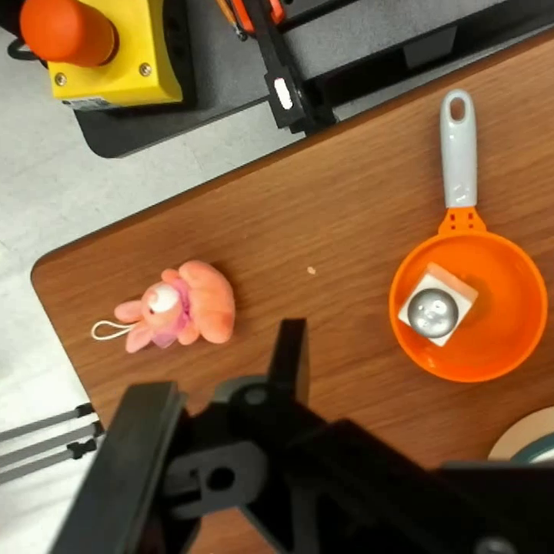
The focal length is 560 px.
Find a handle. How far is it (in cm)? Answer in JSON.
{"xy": [459, 155], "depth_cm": 30.9}
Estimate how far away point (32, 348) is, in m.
1.24
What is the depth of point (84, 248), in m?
0.38
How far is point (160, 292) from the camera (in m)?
0.34
